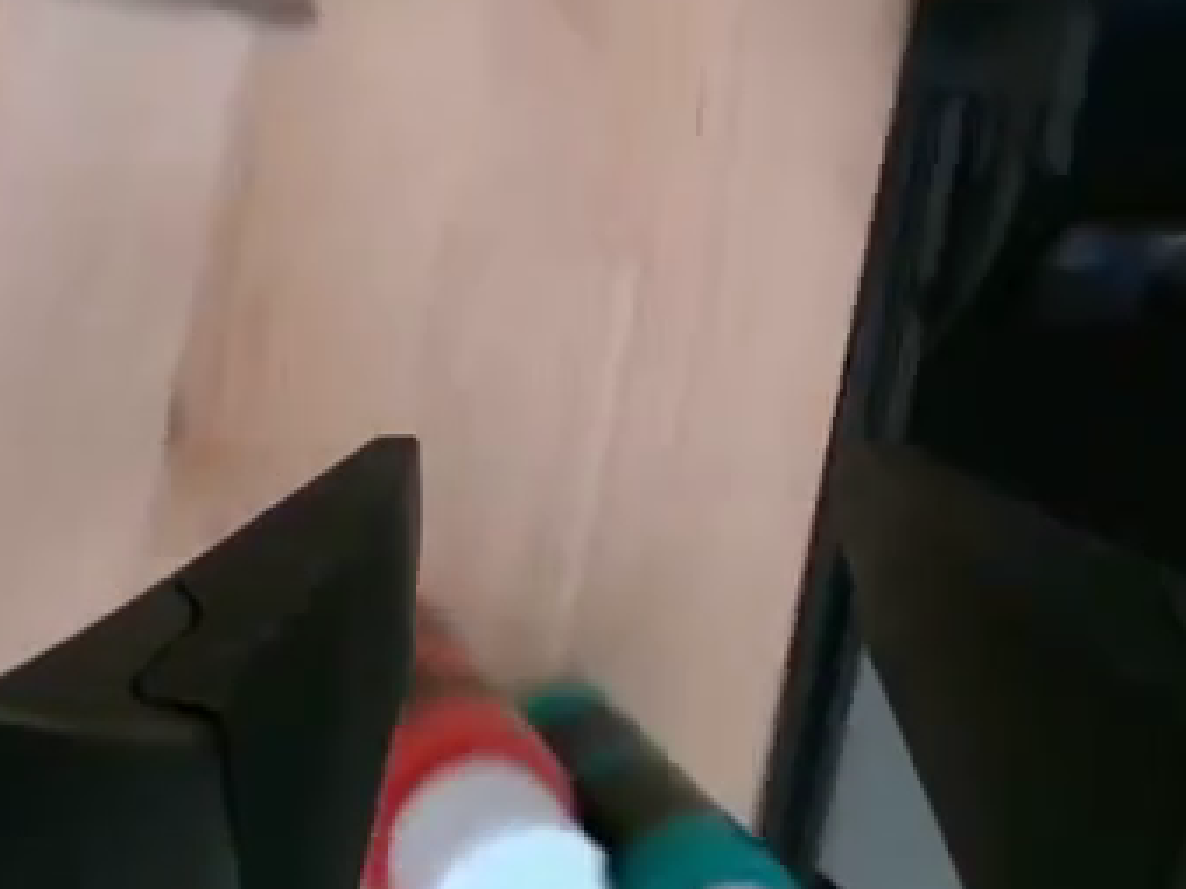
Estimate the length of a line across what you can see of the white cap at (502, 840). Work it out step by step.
True size ≈ 2.7 cm
Edge pixels: (393, 840), (589, 840)
Size in pixels = 589 − 393 = 196 px
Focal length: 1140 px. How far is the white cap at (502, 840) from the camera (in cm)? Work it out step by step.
Distance = focal length × true size / size in pixels = 1140 × 2.7 / 196 = 15.7 cm
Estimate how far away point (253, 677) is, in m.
0.064
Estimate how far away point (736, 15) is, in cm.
26.3
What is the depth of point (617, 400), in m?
0.258
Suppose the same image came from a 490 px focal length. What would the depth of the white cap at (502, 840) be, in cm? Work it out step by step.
Distance = focal length × true size / size in pixels = 490 × 2.7 / 196 = 6.8 cm
